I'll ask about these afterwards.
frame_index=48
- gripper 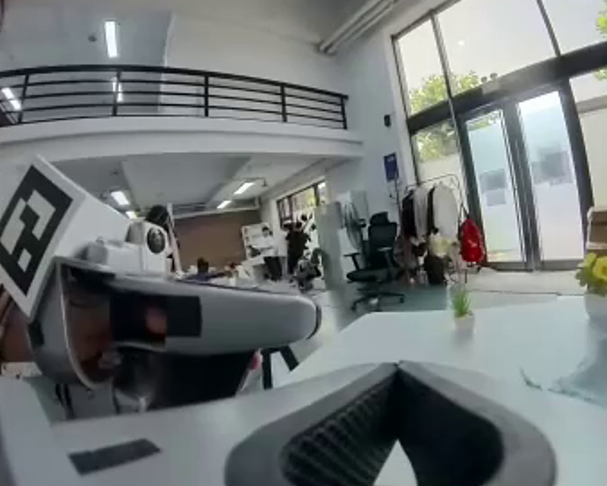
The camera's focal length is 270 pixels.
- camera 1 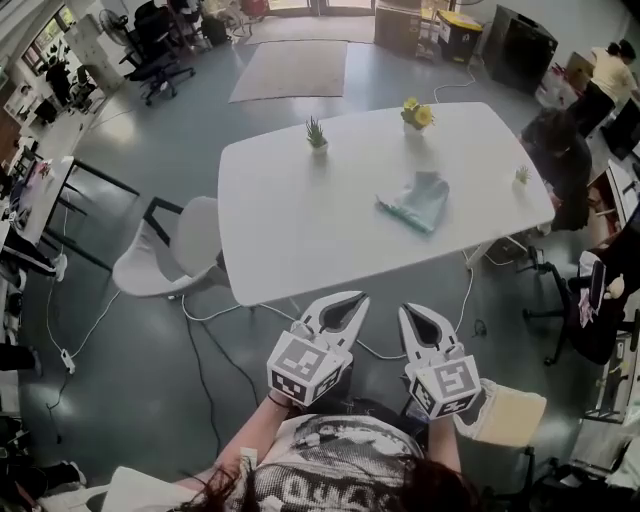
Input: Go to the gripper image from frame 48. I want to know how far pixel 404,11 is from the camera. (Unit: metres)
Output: 3.33 meters.
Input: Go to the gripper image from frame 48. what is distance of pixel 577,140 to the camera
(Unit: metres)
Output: 1.91 meters.
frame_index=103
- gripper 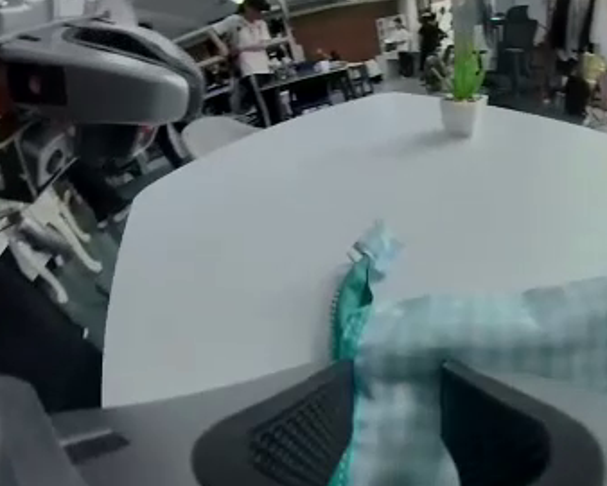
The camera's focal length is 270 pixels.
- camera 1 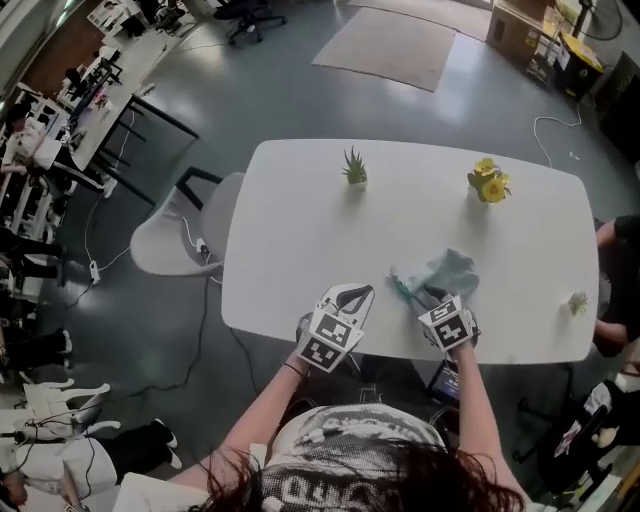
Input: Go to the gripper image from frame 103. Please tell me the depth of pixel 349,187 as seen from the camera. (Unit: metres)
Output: 0.26 meters.
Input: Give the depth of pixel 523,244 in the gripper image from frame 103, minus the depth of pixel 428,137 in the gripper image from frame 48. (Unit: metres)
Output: -3.71 meters.
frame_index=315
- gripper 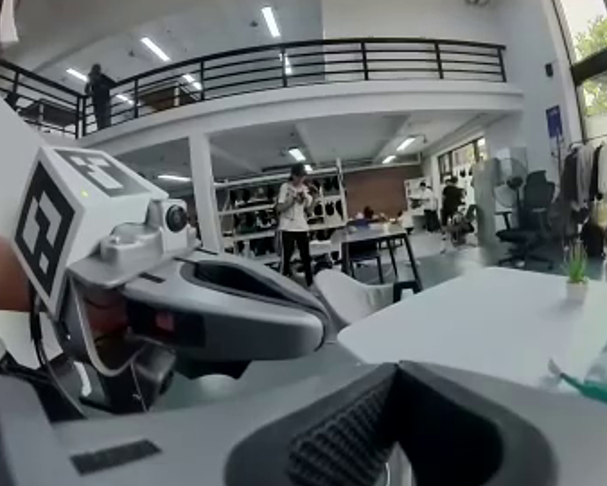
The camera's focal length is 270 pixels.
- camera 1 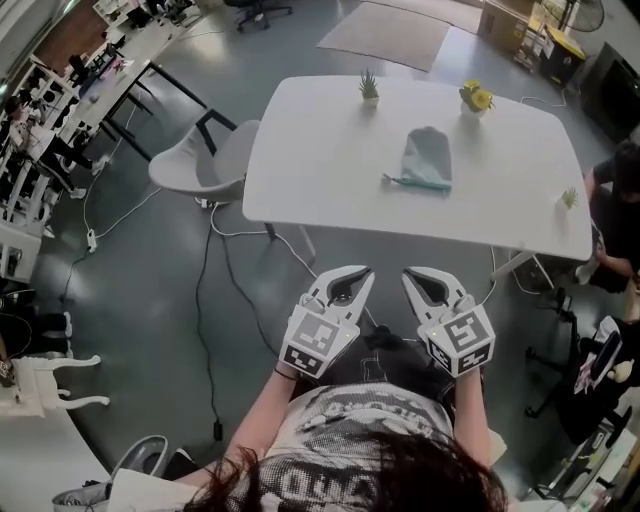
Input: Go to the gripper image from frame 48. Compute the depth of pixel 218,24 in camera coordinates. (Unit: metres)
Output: 3.84 meters.
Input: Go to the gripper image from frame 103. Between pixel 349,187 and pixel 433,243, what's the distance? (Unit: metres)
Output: 0.12 meters.
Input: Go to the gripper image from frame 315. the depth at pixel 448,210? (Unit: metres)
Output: 4.92 meters.
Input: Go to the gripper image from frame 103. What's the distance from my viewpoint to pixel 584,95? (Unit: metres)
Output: 1.56 meters.
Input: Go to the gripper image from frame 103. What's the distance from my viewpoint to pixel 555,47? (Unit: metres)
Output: 1.68 meters.
